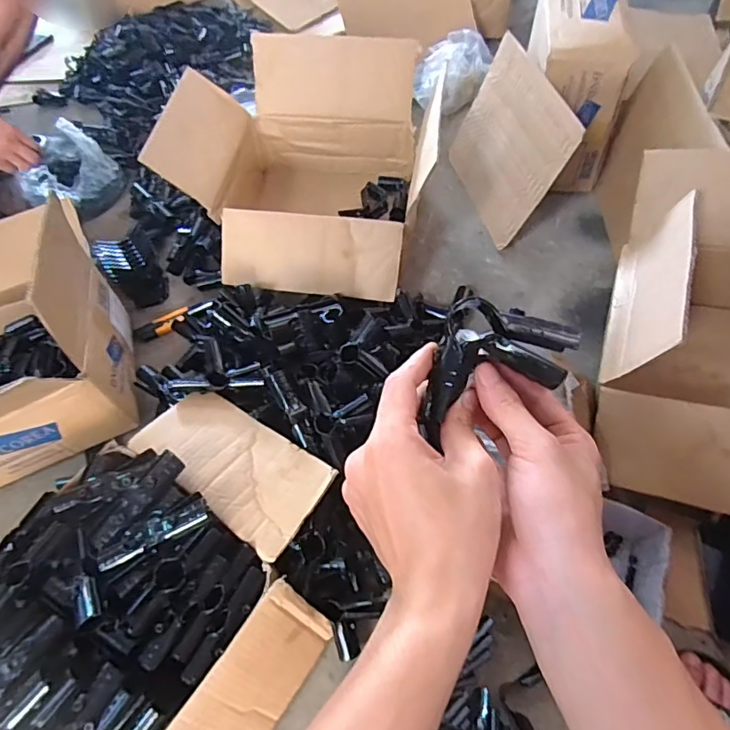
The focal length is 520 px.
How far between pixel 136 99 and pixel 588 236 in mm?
1115

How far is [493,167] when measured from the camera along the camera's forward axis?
3.371 ft

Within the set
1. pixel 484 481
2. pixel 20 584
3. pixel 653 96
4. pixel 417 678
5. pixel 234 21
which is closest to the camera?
pixel 417 678

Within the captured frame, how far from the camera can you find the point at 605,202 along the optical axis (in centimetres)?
101.4

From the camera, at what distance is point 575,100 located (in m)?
0.890

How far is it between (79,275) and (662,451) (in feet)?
2.848

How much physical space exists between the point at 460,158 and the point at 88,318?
2.643 ft

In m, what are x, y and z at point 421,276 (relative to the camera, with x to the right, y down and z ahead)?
(0.108, -0.170, 0.998)

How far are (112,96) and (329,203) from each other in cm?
64.7

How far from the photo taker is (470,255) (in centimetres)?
102.2

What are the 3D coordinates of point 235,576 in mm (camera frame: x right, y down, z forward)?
(-149, 245, 600)

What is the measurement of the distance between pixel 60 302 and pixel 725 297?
3.247 feet

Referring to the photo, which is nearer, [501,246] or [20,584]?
[20,584]

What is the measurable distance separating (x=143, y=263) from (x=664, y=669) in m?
1.029

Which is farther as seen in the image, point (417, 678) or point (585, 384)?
point (585, 384)

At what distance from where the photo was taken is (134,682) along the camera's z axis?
0.544m

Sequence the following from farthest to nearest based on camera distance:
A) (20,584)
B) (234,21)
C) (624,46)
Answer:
1. (234,21)
2. (624,46)
3. (20,584)

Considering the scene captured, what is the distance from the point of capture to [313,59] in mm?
972

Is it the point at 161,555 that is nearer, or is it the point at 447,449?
the point at 447,449

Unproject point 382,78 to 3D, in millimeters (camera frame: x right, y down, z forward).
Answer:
(33, -542, 982)

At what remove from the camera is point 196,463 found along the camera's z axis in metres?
0.681

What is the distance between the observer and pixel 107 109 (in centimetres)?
130.6

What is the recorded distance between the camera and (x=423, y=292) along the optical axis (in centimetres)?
97.9
